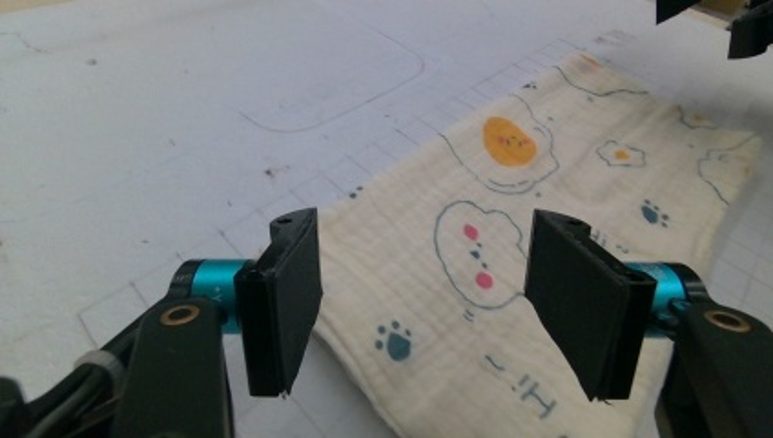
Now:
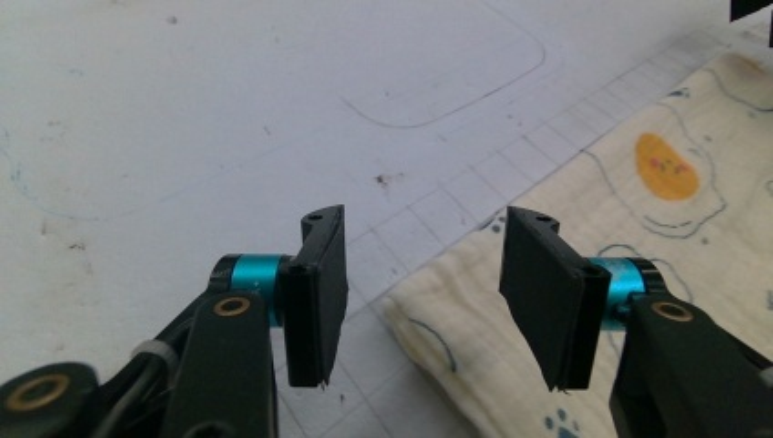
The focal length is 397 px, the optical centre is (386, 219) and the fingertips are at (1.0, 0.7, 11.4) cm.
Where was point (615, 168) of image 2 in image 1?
[463, 145]
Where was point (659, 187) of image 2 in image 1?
[503, 157]
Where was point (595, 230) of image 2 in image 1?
[441, 192]
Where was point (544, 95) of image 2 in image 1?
[419, 97]
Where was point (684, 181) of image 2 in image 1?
[525, 151]
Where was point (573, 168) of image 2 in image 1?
[426, 147]
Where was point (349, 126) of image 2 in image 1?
[245, 134]
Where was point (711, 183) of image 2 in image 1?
[550, 151]
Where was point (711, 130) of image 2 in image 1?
[555, 112]
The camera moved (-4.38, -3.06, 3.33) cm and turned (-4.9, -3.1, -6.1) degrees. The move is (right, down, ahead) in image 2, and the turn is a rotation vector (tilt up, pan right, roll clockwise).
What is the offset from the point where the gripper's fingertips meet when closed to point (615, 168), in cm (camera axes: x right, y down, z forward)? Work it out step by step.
Same point in image 1: (463, 145)
Lens distortion: small
Without the rotation = (463, 145) rotated by (4.9, 3.1, 6.1) degrees = (497, 118)
Shift in x = 497 - 615 = -118 px
Pixels from centre = 497 - 386 = 111 px
Depth = (focal length * move right - pixels from centre * move ahead) / shift = (397 * (-4.38) - 111 * 3.33) / (-118) = (-1738.86 - 369.63) / (-118) = -2108.49 / (-118) = 17.9 cm
Right of the camera = (x - centre x) * depth / focal length = (615 - 386) * 17.9 / 397 = 10.3 cm
Down from the camera = (y - centre y) * depth / focal length = (168 - 219) * 17.9 / 397 = -2.3 cm
Offset = (right, down, depth) - fingertips = (10.3, -2.3, 17.9) - (1.0, 0.7, 11.4) = (9.3, -3.0, 6.5) cm
Would the fingertips close on that exact spot? no
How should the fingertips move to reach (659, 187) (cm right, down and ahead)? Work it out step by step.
Same point in image 1: (503, 157)
Lens distortion: small
Without the rotation = (503, 157) rotated by (4.9, 3.1, 6.1) degrees = (537, 135)
Shift in x = 537 - 659 = -122 px
Pixels from centre = 537 - 386 = 151 px
Depth = (focal length * move right - pixels from centre * move ahead) / shift = (397 * (-4.38) - 151 * 3.33) / (-122) = (-1738.86 - 502.83) / (-122) = -2241.69 / (-122) = 18.4 cm
Right of the camera = (x - centre x) * depth / focal length = (659 - 386) * 18.4 / 397 = 12.7 cm
Down from the camera = (y - centre y) * depth / focal length = (187 - 219) * 18.4 / 397 = -1.5 cm
Offset = (right, down, depth) - fingertips = (12.7, -1.5, 18.4) - (1.0, 0.7, 11.4) = (11.7, -2.2, 7.0) cm
Would the fingertips close on that exact spot? no
